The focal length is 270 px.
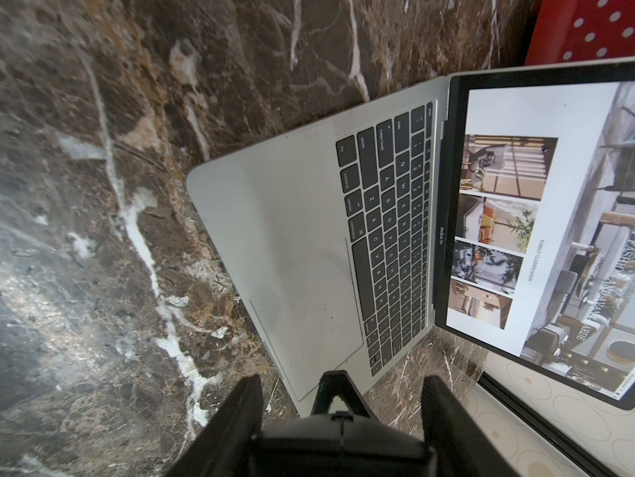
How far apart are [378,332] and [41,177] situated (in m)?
0.281

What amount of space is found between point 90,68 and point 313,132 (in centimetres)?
10.1

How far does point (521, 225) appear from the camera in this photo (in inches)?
9.00

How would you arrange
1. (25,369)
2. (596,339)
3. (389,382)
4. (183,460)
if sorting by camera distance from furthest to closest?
(389,382) → (596,339) → (25,369) → (183,460)

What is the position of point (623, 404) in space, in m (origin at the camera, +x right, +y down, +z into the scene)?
(0.309, 0.156, 0.243)

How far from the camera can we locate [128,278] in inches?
5.84

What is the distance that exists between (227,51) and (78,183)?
87 millimetres

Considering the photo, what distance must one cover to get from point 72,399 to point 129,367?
2.7 cm

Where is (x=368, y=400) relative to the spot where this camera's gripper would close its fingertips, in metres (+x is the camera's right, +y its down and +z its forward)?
(0.064, 0.159, 0.268)

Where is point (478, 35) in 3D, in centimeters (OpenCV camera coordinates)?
(14.3, -16.8, 22.4)

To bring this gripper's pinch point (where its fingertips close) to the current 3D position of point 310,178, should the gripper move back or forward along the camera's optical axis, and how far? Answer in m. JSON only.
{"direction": "forward", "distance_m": 0.080}

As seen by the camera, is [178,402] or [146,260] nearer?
[146,260]

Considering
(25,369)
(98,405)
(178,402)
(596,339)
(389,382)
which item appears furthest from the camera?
(389,382)

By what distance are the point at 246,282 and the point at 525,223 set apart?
9.50 inches

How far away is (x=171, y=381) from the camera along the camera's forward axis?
184 mm

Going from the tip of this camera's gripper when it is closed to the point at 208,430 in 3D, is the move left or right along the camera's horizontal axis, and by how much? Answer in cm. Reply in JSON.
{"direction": "left", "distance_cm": 3.2}

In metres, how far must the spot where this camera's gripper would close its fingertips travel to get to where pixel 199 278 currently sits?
0.112

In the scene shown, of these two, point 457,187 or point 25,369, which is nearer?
point 25,369

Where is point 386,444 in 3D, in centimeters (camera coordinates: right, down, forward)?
(1.8, 4.8, 6.5)

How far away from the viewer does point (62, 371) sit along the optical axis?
148mm

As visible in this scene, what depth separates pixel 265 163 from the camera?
0.504ft

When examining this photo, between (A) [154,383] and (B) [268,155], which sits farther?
(A) [154,383]

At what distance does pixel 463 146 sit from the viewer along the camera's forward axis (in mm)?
228

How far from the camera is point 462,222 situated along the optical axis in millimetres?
265

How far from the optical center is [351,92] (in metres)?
0.177

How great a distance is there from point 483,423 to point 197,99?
3.101 ft

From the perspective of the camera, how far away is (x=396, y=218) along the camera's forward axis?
0.240 metres
